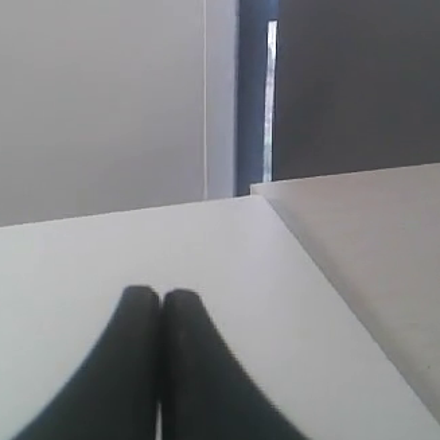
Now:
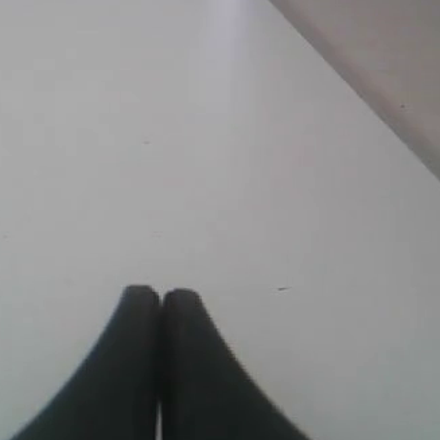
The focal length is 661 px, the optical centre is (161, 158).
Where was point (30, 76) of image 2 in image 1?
hidden
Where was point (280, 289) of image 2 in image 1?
out of view
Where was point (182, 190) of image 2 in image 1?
out of view
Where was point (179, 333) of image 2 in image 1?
on the gripper
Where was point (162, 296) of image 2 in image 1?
on the gripper
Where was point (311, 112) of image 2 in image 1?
[343, 376]
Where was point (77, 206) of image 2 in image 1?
out of view
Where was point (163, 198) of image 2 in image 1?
out of view
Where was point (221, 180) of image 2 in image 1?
out of view
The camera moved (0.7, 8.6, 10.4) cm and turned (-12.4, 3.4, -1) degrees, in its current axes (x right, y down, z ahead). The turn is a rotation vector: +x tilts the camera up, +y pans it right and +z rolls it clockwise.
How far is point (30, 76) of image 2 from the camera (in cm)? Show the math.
Same point in image 1: hidden, so can't triangulate
Estimated depth ≈ 49.9 cm
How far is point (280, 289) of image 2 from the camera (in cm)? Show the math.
Same point in image 1: out of view, so can't triangulate
Estimated depth ≈ 32.0 cm
